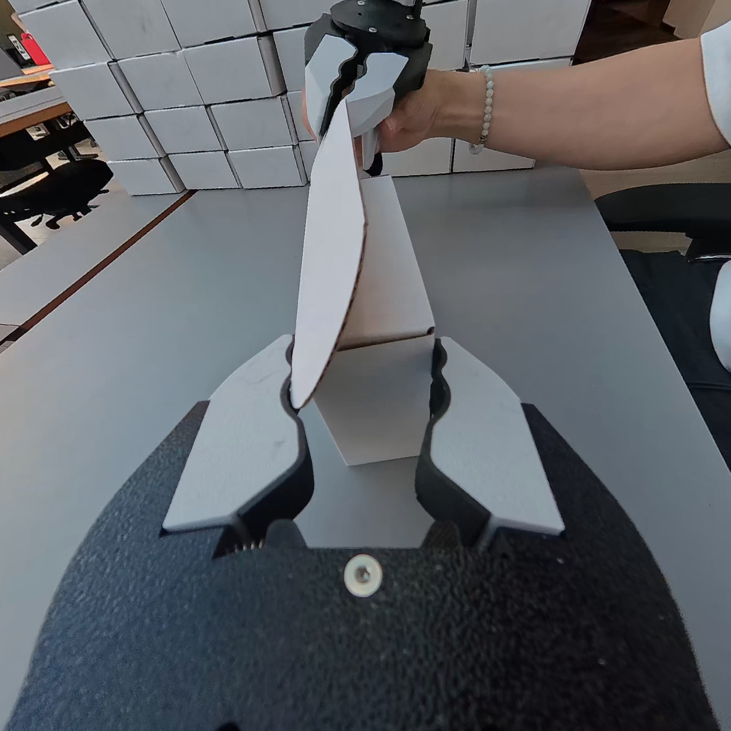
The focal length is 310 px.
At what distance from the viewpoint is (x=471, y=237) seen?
33.3 centimetres

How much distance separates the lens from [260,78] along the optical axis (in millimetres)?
379

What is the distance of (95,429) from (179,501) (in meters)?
0.238

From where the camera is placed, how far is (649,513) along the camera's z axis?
0.508 feet

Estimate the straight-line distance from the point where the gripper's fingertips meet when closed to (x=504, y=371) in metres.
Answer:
0.127

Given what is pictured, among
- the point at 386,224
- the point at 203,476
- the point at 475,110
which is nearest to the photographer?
the point at 203,476

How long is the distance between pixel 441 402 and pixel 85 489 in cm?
24.4

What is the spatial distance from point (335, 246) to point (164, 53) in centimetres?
49.8

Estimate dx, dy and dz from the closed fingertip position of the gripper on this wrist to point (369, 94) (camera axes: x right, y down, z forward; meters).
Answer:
(0.003, -0.168, 0.059)

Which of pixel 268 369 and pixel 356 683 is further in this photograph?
pixel 268 369

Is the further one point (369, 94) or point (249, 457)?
point (369, 94)

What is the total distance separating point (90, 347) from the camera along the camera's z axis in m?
0.296

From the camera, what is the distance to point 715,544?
0.472ft

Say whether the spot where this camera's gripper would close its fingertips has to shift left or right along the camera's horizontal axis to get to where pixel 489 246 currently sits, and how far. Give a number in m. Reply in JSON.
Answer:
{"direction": "right", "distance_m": 0.129}

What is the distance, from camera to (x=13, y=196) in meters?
1.516

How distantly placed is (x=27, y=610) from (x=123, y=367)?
0.566 feet

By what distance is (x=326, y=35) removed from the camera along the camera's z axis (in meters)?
0.225

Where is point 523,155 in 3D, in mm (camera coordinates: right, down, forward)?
(165, -220, 321)

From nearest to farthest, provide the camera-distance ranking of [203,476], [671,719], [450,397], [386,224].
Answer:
[671,719]
[203,476]
[450,397]
[386,224]

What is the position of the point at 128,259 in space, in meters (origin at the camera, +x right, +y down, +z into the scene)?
(-0.309, -0.139, 0.401)

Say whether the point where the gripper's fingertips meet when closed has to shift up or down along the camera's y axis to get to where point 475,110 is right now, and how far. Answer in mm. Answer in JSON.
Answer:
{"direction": "up", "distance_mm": 231}

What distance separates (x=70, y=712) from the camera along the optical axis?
0.122ft

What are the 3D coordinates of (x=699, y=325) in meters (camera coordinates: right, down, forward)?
(0.292, -0.035, 0.268)

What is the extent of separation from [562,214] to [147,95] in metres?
0.566

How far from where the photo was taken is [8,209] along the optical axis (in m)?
1.564

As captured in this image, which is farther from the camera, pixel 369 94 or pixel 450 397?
pixel 369 94

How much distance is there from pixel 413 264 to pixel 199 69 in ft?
1.568
